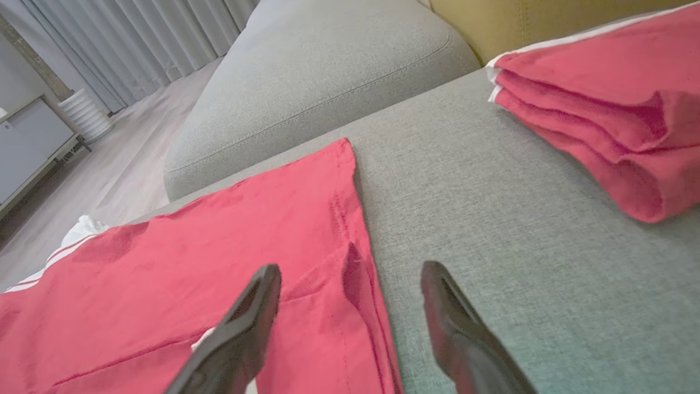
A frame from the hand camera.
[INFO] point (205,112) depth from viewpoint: 66.7 cm.
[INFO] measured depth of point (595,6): 42.7 cm.
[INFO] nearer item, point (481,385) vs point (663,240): Point (481,385).
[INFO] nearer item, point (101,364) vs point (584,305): Point (584,305).
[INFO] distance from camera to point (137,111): 322.0 cm.
